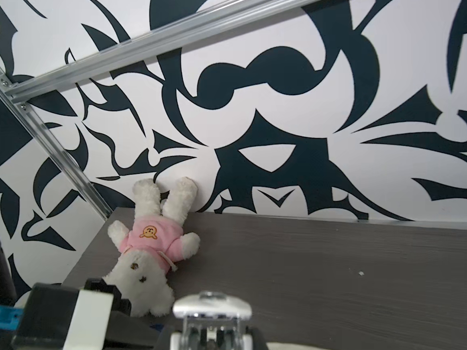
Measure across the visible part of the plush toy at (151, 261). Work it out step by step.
Physical size ≈ 28.8 cm
Opposite edges: (148, 312), (157, 186)
Apparent size = sqrt((157 - 148)^2 + (312 - 186)^2) = 126 px
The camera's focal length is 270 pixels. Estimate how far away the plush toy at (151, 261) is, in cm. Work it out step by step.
Distance from the camera = focal length * physical size / apparent size = 270 * 28.8 / 126 = 61.7 cm
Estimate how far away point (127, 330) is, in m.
0.21
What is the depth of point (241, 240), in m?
0.62
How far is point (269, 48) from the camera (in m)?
0.41
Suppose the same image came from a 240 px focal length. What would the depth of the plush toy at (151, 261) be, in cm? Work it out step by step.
Distance from the camera = focal length * physical size / apparent size = 240 * 28.8 / 126 = 54.9 cm
